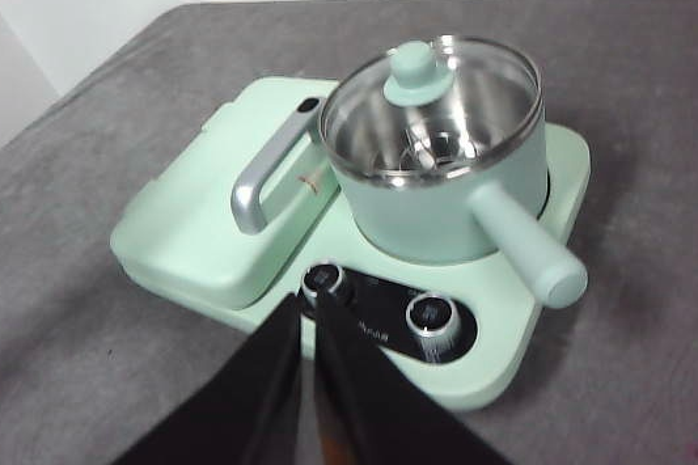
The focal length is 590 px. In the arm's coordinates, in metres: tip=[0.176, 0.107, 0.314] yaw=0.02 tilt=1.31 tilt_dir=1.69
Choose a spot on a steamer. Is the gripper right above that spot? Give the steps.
Steamer: pixel (439, 173)
Spot straight below the gripper: below the picture
Error right in the picture ≈ 0.033 m
Error up in the picture ≈ 0.212 m
Picture right, in the arm's axes = (cos(yaw), sin(yaw)) = (cos(0.02), sin(0.02)) = (1.000, 0.020)
Picture up, in the arm's axes = (-sin(yaw), cos(yaw)) = (-0.020, 1.000)
Move = error right × picture right + error up × picture up = 0.033 × (1.000, 0.020) + 0.212 × (-0.020, 1.000) = (0.029, 0.213) m
New position = tip + move = (0.176, 0.107) + (0.029, 0.213) = (0.205, 0.320) m
Length of the move = √(0.029² + 0.213²) = 0.215 m
Lined up (within 0.02 m)? 0.215 ≥ 0.02, so no
